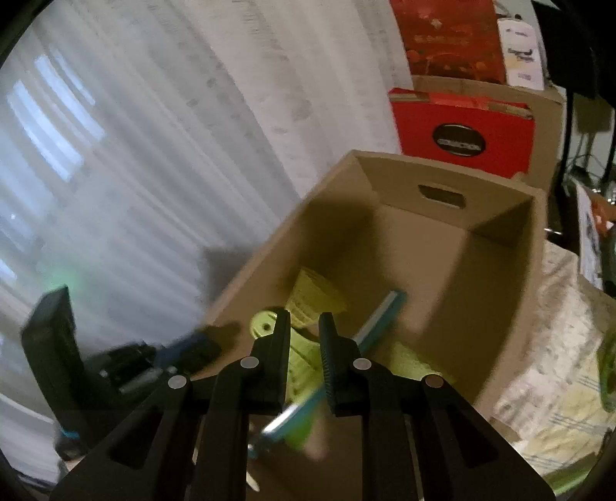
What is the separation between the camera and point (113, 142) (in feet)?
0.693

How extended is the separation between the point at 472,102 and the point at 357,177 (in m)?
0.310

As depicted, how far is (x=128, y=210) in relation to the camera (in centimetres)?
27.7

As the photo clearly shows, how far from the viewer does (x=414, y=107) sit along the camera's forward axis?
0.361 meters

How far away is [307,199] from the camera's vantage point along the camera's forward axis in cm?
25.3

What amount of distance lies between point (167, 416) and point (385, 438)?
0.202 feet

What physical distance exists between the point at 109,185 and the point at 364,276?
0.365m

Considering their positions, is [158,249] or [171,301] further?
[171,301]

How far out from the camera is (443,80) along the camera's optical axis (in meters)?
0.332

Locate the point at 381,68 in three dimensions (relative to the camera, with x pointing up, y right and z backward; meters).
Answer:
(0.413, 0.176, -0.379)

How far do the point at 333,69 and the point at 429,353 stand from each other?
37.3 cm

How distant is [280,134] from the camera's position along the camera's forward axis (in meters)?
0.234

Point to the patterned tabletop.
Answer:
(558, 347)

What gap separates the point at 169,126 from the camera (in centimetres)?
23.8

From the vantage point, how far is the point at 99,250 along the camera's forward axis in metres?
0.265

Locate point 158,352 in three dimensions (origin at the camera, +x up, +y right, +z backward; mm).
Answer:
(-86, -128, -171)

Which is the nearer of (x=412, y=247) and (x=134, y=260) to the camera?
(x=412, y=247)

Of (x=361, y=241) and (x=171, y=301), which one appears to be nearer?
(x=361, y=241)
